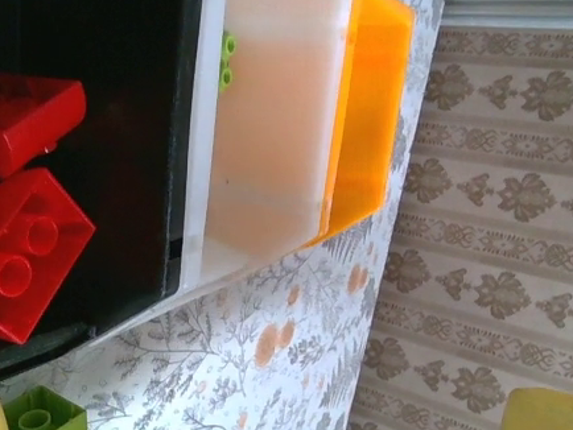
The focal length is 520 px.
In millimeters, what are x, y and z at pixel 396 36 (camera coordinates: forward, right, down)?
(358, 74, -122)

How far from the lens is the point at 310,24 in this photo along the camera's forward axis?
261mm

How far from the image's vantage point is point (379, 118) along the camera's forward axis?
0.37m

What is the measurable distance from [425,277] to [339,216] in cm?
43.9

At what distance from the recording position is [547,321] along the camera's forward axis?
0.72 m

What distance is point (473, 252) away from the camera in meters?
0.76

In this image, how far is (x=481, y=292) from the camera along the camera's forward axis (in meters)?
0.76

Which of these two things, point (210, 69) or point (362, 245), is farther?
point (362, 245)

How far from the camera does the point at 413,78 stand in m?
0.69

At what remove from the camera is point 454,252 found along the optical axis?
775 millimetres

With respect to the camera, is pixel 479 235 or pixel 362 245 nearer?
pixel 362 245

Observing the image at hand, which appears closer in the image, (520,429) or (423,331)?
(520,429)

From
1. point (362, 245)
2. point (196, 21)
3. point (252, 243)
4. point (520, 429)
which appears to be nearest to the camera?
point (520, 429)

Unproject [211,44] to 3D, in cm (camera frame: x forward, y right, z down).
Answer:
(16.7, -2.4, -5.6)

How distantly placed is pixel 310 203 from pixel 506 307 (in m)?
0.57

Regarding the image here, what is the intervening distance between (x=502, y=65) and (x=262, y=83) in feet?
1.95

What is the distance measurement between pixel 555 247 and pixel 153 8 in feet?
2.31

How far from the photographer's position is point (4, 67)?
0.18 m

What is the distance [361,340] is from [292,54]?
54.4cm

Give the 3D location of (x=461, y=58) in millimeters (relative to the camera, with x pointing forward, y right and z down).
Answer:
(782, 256, -230)

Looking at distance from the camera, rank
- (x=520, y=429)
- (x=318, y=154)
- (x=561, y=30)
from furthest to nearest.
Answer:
(x=561, y=30) > (x=318, y=154) > (x=520, y=429)

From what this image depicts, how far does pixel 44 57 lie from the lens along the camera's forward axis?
181mm

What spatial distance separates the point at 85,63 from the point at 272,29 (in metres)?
0.12
